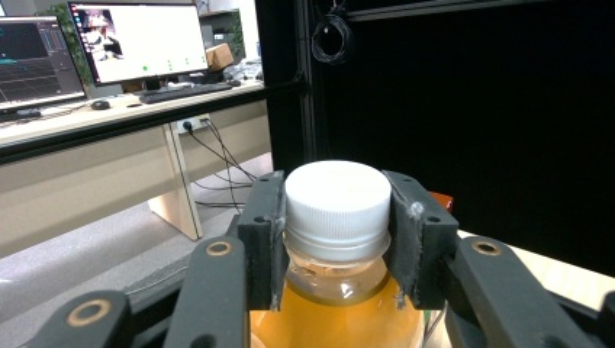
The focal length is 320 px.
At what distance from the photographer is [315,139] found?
4.654 ft

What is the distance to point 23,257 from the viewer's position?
161.3 cm

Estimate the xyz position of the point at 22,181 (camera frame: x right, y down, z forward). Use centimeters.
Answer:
(-99.0, 2.5, 108.7)

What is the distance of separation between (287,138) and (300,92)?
0.21 m

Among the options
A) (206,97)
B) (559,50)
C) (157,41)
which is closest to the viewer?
(559,50)

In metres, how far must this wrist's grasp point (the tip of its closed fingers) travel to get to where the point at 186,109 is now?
0.97

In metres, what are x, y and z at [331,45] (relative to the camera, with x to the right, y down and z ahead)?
(0.093, -0.504, 1.229)

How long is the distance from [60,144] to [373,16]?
1025mm

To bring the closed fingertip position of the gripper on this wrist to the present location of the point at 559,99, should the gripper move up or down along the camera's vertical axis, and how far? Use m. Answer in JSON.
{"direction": "up", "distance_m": 0.220}

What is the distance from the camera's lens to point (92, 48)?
138.6 centimetres

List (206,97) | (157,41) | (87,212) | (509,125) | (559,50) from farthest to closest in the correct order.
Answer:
(157,41) > (87,212) > (206,97) > (509,125) > (559,50)

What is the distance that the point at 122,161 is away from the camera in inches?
51.55

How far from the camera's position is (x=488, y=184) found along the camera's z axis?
1081mm

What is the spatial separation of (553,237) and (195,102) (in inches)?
48.65

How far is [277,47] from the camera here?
125.6cm

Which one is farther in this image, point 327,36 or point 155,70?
point 155,70

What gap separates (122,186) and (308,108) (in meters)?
0.86

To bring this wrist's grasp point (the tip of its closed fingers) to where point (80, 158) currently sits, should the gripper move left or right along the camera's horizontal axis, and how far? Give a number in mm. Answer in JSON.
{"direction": "left", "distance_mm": 878}

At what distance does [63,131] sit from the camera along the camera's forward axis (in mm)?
764

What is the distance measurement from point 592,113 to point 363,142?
2.397 ft

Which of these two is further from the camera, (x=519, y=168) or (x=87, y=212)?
(x=87, y=212)

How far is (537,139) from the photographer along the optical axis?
944 mm

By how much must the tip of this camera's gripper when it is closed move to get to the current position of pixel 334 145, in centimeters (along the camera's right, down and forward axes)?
(11.3, -14.0, 133.7)

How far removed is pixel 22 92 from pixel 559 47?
1913 millimetres

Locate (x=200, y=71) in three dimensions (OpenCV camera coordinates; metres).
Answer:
(-0.604, -0.583, 1.782)

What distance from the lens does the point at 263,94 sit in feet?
3.93

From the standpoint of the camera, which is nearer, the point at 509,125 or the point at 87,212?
the point at 509,125
